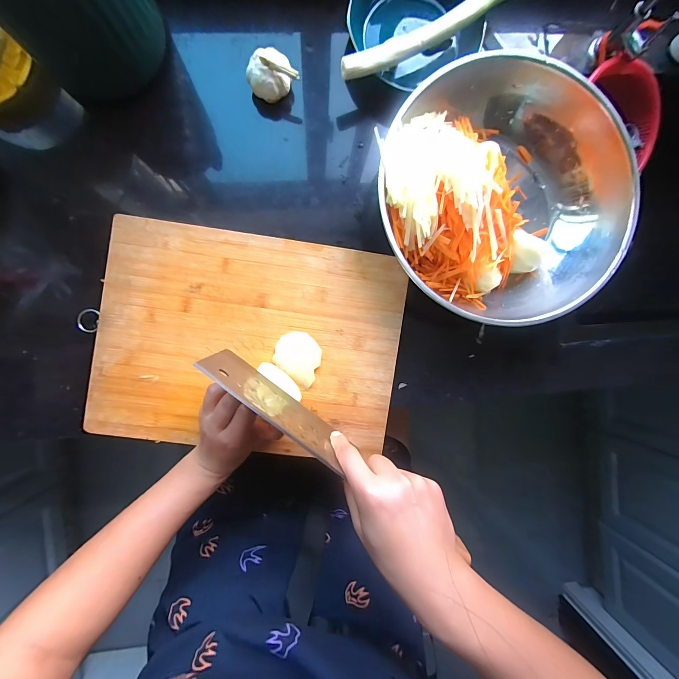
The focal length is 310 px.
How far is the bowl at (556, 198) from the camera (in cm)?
38.6
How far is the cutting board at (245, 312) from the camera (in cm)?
39.7
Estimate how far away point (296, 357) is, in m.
0.394
